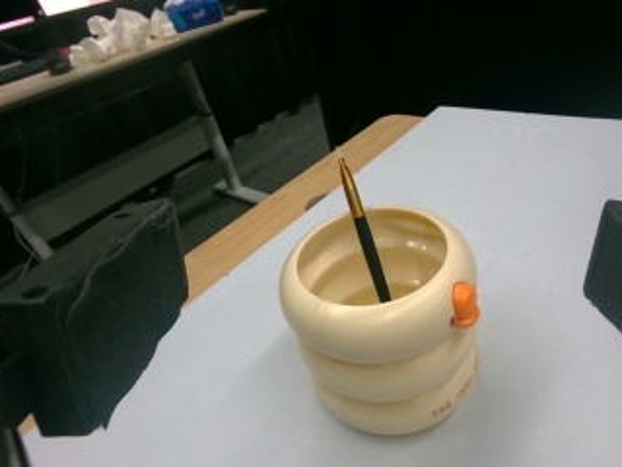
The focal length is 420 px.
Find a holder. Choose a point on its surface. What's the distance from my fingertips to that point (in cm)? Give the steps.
Where the fingertips would meet: pixel (374, 215), depth ≈ 10.8 cm
Holder: pixel (380, 341), depth ≈ 18.8 cm
Ahead = object depth − fingertip depth = 18.8 − 10.8 = 8.0 cm
Right of the fingertips ≈ 0.6 cm
Down from the fingertips ≈ 5.3 cm
Total distance = √(ahead² + right² + down²) = √(8.0² + 0.6² + 5.3²) = 9.6 cm
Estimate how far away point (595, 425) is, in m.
0.225
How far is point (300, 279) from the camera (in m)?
0.234
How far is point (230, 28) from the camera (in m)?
1.160
